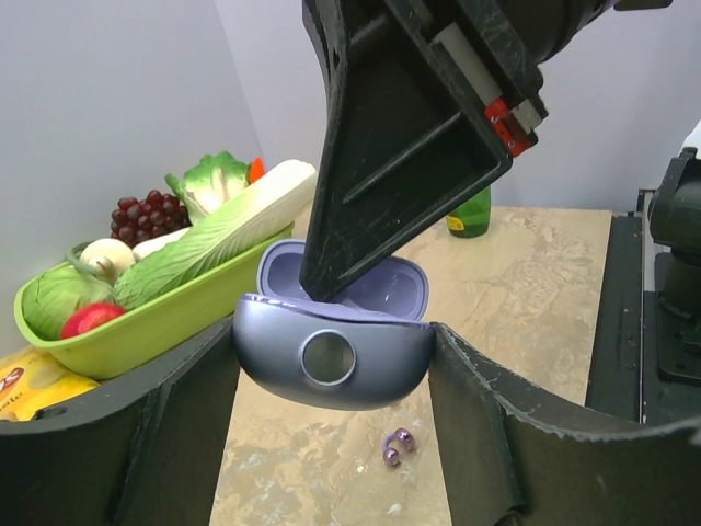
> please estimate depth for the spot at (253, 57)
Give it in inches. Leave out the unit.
33
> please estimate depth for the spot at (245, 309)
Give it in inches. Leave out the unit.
5
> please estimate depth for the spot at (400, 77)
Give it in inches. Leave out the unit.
6
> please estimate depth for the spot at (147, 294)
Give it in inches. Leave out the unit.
20
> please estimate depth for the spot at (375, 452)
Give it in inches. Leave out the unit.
14
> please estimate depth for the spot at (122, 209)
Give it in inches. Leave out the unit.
25
